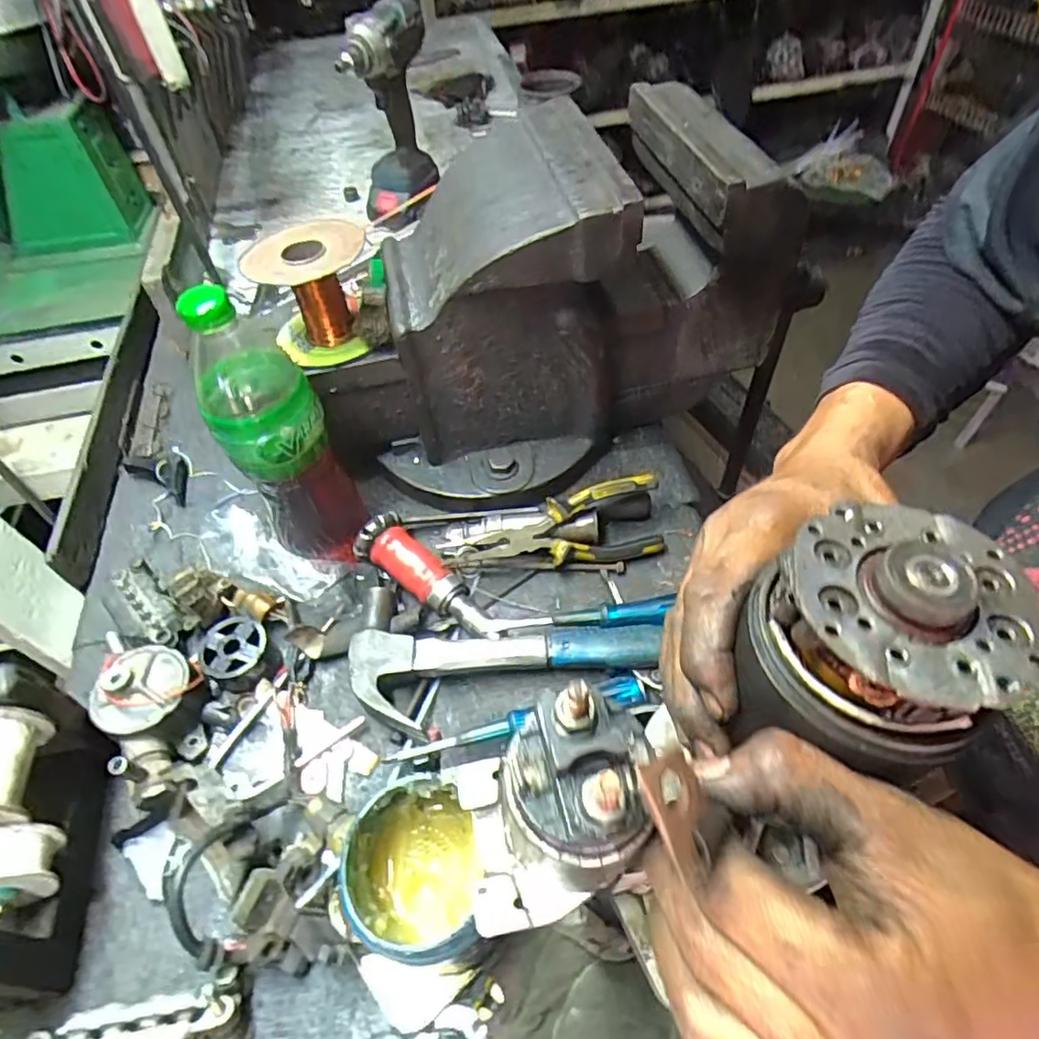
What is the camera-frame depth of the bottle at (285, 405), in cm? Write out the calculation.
Opposite edges: (183, 291), (354, 558)
Actual size parallel to the image plane ≈ 24.6 cm
Apparent size = √((354 - 183)² + (558 - 291)²) = 317 px
Focal length ≈ 610 px
Depth = focal length × actual size / apparent size = 610 × 24.6 / 317 = 47.3 cm
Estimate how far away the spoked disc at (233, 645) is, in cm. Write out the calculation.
Opposite edges: (199, 649), (266, 649)
Actual size parallel to the image plane ≈ 5.4 cm
Apparent size = 266 - 199 = 67 px
Depth = focal length × actual size / apparent size = 610 × 5.4 / 67 = 49.2 cm
